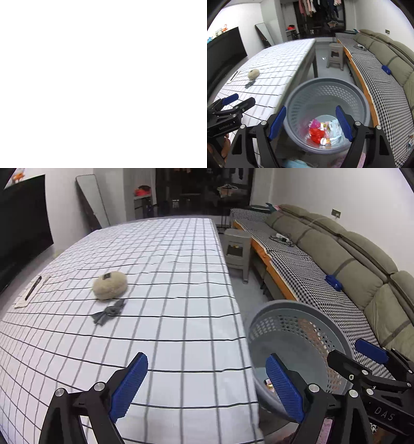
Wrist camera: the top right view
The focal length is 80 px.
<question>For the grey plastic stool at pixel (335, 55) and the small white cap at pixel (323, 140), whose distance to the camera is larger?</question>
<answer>The grey plastic stool is the more distant one.</answer>
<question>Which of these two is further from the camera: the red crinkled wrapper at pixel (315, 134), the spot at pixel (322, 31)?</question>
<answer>The spot at pixel (322, 31), I'd say.</answer>
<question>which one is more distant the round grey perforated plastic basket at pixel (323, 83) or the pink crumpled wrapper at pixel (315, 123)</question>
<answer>The pink crumpled wrapper is deeper.</answer>
